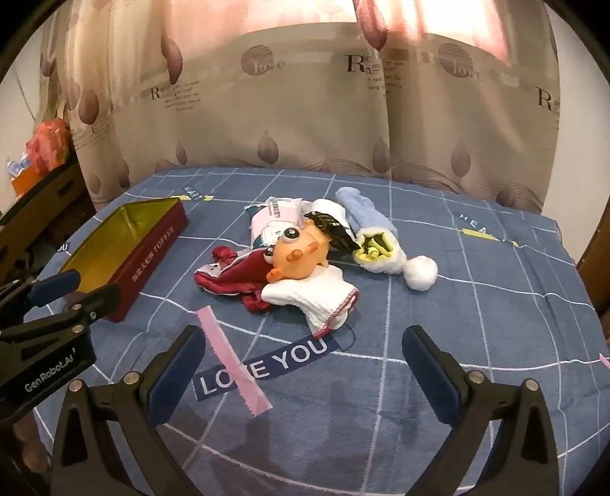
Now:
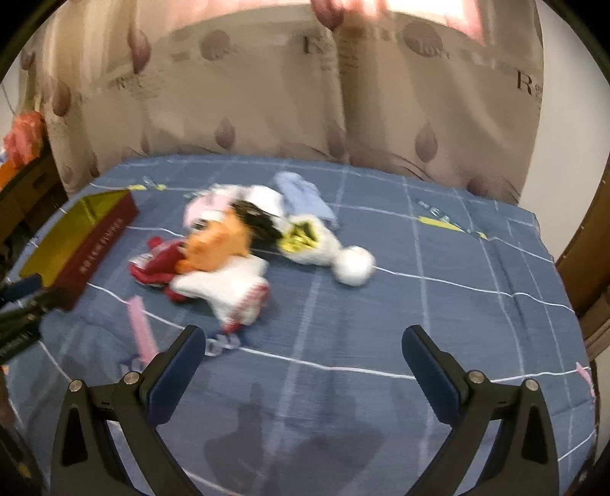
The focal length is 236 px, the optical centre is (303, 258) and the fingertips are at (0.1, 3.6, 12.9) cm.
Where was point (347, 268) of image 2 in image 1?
[418, 275]
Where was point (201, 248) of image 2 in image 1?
[297, 255]
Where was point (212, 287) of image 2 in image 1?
[306, 294]
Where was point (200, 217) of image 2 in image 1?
[270, 227]
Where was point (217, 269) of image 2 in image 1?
[307, 277]
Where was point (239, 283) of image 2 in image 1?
[333, 290]
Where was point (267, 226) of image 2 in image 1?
[348, 237]
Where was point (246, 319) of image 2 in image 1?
[339, 324]
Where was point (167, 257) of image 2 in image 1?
[247, 266]
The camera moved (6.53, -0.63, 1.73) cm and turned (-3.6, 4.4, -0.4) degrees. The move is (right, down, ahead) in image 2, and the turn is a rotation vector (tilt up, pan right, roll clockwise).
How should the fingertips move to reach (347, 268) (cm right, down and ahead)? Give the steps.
In image 1: (418, 275)
Lens distortion: too large to triangulate
Depth by eye ≈ 23.5 cm
Right of the camera = (x - centre x) × depth / focal length = (347 - 303) × 23.5 / 236 = 4.4 cm
Down from the camera = (y - centre y) × depth / focal length = (268 - 258) × 23.5 / 236 = 1.0 cm
From the fingertips = (right, down, depth) - fingertips = (4.4, 1.0, 23.5) - (0.1, 3.6, 12.9) = (4.3, -2.6, 10.6) cm
Would closing now pinch that exact spot? no
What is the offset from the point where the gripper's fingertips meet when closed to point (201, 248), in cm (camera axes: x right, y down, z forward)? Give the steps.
In image 1: (297, 255)
Lens distortion: too large to triangulate
Depth by eye ≈ 18.8 cm
Right of the camera ≈ -8.7 cm
Down from the camera ≈ -0.9 cm
From the fingertips = (right, down, depth) - fingertips = (-8.7, -0.9, 18.8) - (0.1, 3.6, 12.9) = (-8.8, -4.5, 5.9) cm
Would closing now pinch that exact spot? no
